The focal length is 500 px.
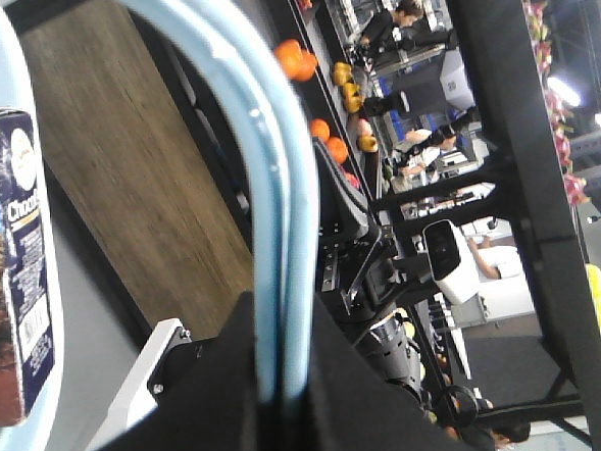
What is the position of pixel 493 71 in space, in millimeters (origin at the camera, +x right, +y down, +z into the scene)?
(495, -396, 1305)

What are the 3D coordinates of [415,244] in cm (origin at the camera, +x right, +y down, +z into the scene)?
(12.0, 1.9, 53.4)

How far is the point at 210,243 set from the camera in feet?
4.32

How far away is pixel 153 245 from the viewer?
1349 mm

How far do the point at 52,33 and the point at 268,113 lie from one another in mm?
1240

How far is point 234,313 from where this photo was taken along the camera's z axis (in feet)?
0.34

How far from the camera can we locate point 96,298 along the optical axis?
1508mm

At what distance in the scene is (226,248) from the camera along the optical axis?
1.31 m

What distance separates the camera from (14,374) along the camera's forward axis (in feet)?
0.75

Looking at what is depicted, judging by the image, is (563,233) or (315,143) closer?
(315,143)

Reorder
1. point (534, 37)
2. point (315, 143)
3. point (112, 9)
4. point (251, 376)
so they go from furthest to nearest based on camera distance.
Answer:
point (534, 37) > point (112, 9) > point (315, 143) > point (251, 376)

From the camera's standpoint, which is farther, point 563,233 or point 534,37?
point 563,233

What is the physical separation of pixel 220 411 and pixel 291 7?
5.323 ft

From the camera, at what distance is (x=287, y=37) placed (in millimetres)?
1568

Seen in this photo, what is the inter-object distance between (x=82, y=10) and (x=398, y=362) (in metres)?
1.04

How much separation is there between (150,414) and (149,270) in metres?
1.39

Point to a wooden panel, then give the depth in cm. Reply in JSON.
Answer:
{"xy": [138, 179], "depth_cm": 125.7}

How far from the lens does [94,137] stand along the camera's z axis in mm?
1219
